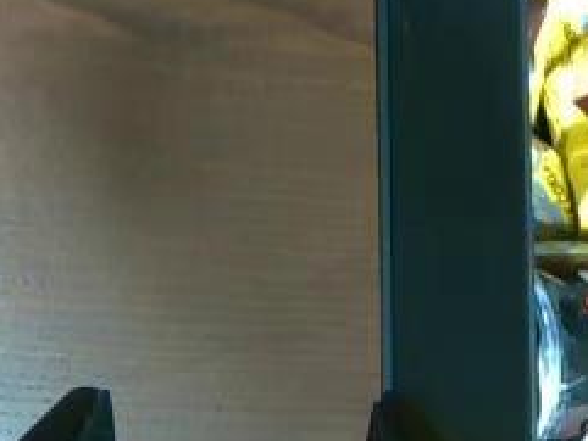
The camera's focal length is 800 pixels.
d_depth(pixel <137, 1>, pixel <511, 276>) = 3.8cm
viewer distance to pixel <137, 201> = 25.5cm
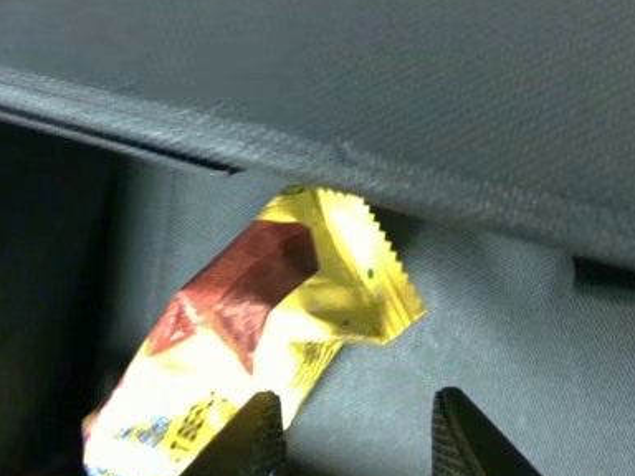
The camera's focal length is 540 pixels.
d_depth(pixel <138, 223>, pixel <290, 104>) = 10.0cm
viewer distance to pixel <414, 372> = 14.3cm
